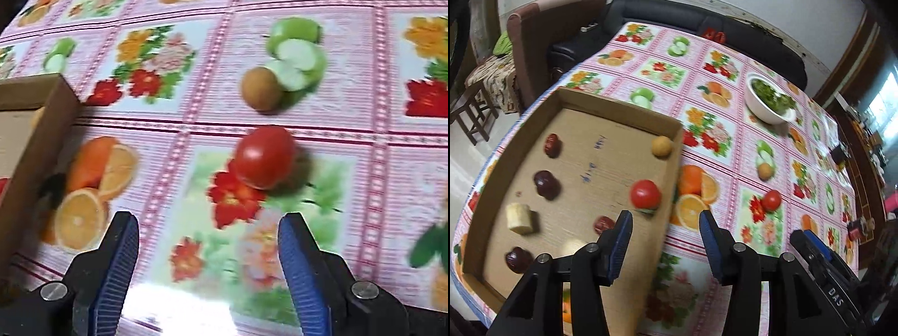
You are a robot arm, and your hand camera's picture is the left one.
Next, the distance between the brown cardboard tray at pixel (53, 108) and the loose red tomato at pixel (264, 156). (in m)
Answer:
About 0.168 meters.
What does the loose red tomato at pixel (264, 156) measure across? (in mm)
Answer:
I'd estimate 30 millimeters.
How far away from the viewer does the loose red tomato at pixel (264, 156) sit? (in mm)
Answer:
Estimated at 178 millimeters.
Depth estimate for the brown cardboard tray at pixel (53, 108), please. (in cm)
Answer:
26.0 centimeters from the camera.
